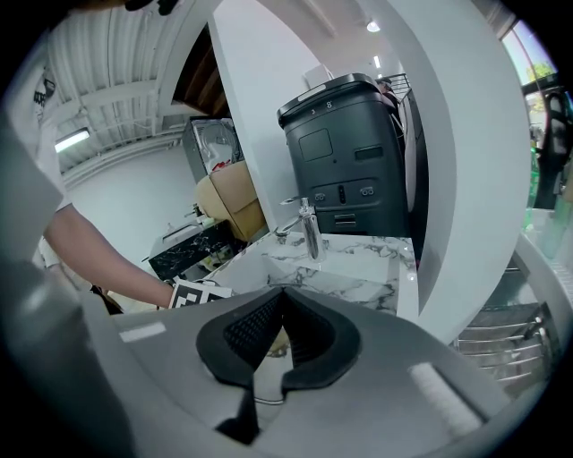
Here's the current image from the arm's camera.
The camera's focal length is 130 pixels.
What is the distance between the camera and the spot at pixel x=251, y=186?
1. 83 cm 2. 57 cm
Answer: 1. 83 cm
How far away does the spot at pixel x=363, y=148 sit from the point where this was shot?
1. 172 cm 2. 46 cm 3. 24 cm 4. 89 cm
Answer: 2. 46 cm
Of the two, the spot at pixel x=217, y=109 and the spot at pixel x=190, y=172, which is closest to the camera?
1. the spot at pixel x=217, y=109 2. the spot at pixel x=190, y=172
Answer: 1. the spot at pixel x=217, y=109
